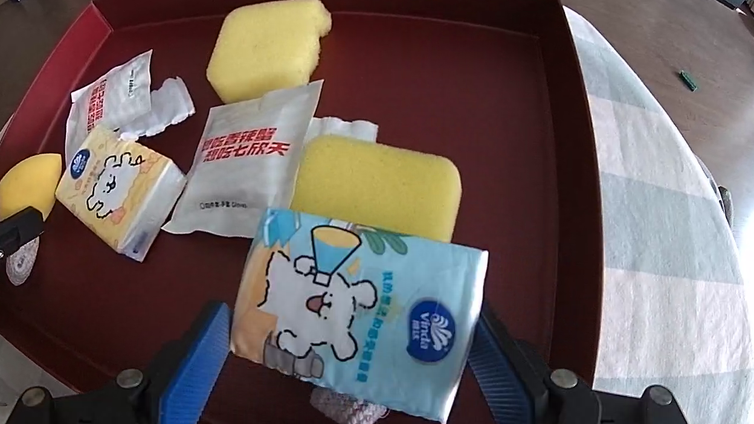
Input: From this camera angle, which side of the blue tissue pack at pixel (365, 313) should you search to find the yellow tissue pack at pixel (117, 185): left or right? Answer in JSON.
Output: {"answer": "left"}
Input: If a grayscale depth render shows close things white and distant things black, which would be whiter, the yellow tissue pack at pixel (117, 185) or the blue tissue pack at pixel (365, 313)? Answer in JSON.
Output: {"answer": "the blue tissue pack"}
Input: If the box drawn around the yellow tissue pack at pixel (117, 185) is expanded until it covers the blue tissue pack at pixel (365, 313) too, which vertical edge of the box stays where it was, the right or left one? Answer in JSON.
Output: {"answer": "left"}
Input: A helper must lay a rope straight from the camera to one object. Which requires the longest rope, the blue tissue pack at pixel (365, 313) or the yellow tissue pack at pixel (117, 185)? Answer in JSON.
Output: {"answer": "the yellow tissue pack"}
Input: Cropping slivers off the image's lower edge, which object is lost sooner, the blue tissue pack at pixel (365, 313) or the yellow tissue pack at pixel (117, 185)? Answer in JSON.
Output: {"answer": "the blue tissue pack"}
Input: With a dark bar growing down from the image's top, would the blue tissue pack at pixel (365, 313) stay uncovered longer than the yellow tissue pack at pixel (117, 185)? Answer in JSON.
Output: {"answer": "yes"}
